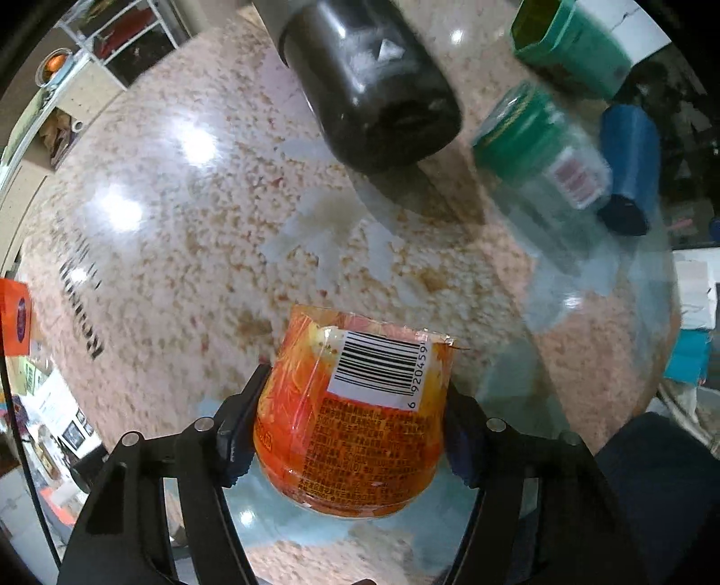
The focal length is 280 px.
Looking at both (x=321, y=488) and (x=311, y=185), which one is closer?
(x=321, y=488)

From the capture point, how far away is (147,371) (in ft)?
0.438

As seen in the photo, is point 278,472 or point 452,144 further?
point 452,144

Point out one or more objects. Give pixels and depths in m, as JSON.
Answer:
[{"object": "orange plastic cup", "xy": [360, 413], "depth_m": 0.073}, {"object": "speckled table", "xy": [179, 202], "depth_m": 0.132}]

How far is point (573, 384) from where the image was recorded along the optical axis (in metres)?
0.160

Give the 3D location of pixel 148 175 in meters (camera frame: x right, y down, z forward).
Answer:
(-0.132, -0.080, 0.128)

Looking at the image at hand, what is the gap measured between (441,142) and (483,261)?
73 millimetres

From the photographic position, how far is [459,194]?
0.145m

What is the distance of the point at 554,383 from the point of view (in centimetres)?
15.8

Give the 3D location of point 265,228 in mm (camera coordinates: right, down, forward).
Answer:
(-47, -37, 137)

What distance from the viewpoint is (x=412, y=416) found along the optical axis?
0.247ft

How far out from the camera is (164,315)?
13.4 centimetres

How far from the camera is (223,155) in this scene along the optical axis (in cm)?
13.3

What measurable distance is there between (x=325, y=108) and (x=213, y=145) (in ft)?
0.245

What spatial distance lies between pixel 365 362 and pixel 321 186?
0.330 ft

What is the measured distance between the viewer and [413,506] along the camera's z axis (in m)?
0.152

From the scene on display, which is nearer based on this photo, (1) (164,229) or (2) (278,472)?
(2) (278,472)

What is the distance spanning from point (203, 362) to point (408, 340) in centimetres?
11.8
